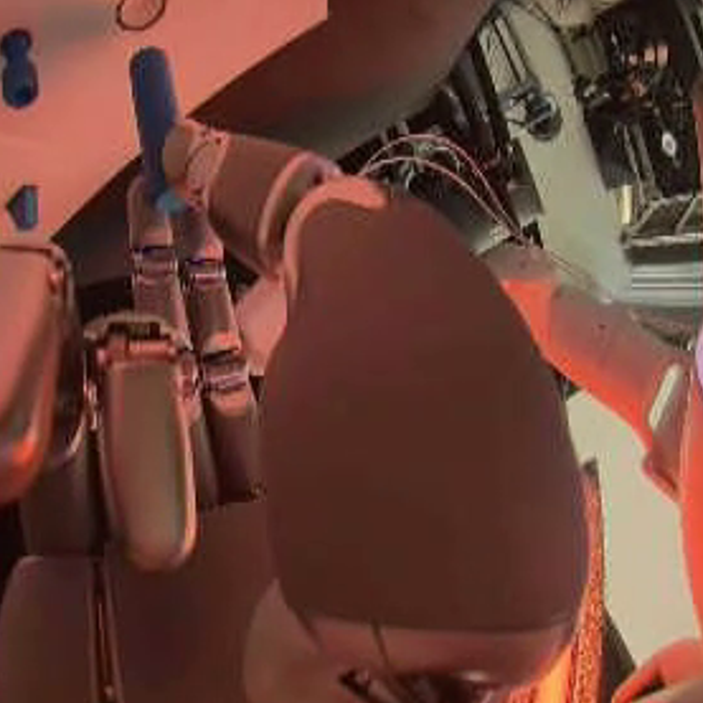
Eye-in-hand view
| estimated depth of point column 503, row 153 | 54 cm |
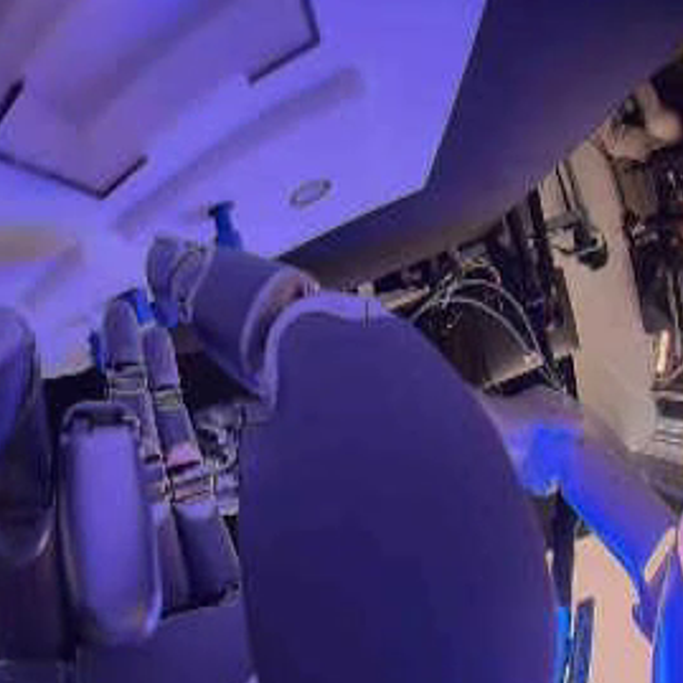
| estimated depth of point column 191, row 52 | 6 cm |
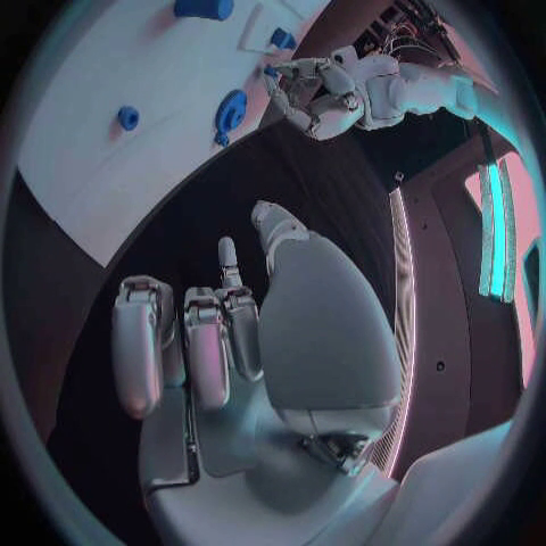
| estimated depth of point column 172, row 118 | 12 cm |
